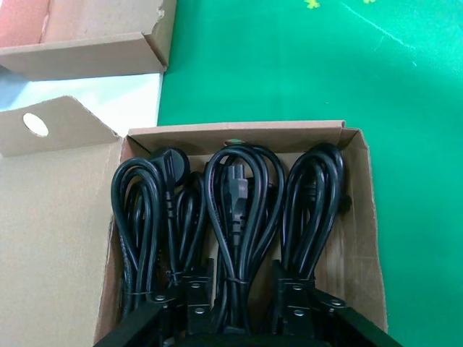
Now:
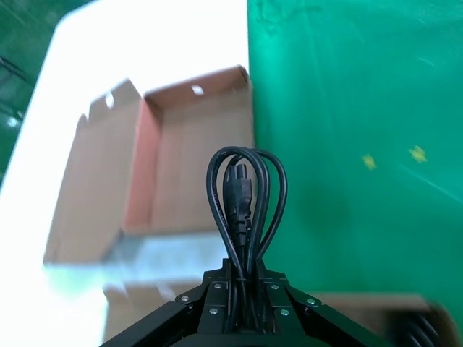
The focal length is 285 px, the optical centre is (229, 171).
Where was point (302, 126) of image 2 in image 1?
out of view
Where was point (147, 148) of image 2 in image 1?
out of view
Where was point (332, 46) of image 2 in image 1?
out of view
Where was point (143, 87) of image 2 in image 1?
out of view
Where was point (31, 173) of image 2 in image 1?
out of view
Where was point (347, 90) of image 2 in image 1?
out of view
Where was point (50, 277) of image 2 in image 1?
out of view
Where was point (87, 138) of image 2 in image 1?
out of view
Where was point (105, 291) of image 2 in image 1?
out of view
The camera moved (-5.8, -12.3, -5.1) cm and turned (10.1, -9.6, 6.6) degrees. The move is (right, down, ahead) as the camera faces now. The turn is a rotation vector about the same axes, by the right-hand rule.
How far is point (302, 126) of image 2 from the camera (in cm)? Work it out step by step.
Match in image 1: out of view, so can't triangulate
Depth: about 39.9 cm
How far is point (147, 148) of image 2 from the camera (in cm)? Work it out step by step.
Match in image 1: out of view, so can't triangulate
Depth: about 44.0 cm
